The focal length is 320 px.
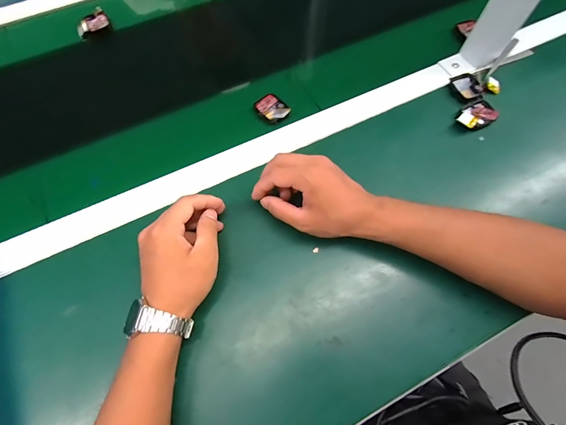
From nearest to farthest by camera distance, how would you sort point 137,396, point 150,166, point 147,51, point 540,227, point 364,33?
point 137,396 → point 540,227 → point 150,166 → point 364,33 → point 147,51

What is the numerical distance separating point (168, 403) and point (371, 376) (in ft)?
0.632

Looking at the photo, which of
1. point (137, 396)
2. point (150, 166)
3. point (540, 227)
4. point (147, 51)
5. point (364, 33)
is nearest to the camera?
point (137, 396)

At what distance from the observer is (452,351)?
0.323 m

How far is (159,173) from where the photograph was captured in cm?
60.9

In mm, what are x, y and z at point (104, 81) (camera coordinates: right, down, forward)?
(-627, -459, 1116)

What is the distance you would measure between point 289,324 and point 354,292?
78mm

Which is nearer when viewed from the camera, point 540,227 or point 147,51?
point 540,227

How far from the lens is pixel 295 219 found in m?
0.330

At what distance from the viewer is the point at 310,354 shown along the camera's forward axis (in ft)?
1.077

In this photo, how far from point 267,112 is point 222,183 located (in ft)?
0.416

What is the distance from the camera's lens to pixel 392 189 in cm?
41.8

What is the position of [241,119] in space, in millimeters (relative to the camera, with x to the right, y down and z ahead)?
(-77, -172, 588)

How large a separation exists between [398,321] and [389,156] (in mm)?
210

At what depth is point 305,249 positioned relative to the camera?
14.55 inches

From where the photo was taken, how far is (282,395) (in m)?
0.316

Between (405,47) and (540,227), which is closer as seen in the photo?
(540,227)

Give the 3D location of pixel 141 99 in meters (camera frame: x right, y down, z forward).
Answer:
(-0.528, -0.421, 1.184)

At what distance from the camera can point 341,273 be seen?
0.356 meters

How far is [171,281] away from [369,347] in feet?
0.683

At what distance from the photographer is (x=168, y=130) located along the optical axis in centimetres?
58.4

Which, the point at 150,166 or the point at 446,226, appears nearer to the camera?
the point at 446,226

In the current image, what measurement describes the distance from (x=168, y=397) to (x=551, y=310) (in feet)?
1.206
